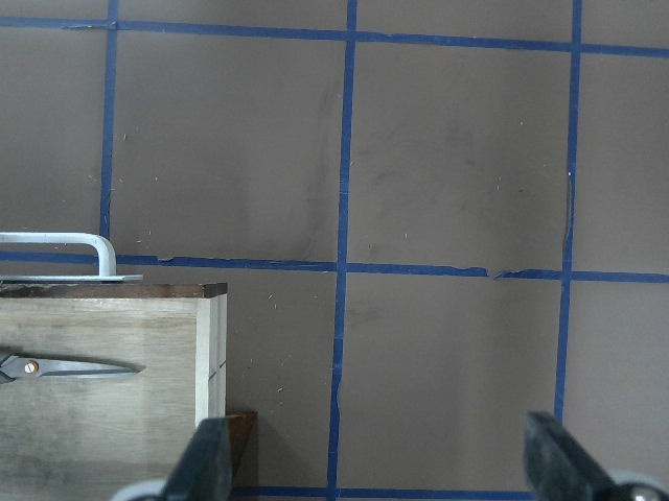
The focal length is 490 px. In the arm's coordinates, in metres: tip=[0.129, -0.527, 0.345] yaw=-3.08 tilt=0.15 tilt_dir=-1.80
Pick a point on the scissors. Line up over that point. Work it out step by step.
Scissors: at (15, 365)
Spot straight below the gripper: (338, 319)
Gap right in the image ~ -0.253 m
Gap up in the image ~ -0.017 m
Image right, in the arm's axes = (cos(yaw), sin(yaw)) = (cos(-3.08), sin(-3.08)) = (-0.998, -0.062)
Image up, in the arm's axes = (-sin(yaw), cos(yaw)) = (0.062, -0.998)
Move = gap right * image right + gap up * image up = -0.253 * (-0.998, -0.062) + (-0.017) * (0.062, -0.998) = (0.251, 0.033) m
New position = tip + move = (0.129, -0.527) + (0.251, 0.033) = (0.380, -0.494) m
Distance to move = sqrt(0.251**2 + 0.033**2) = 0.253 m
Lined up before moving (within 0.02 m)? 0.253 >= 0.02, so no
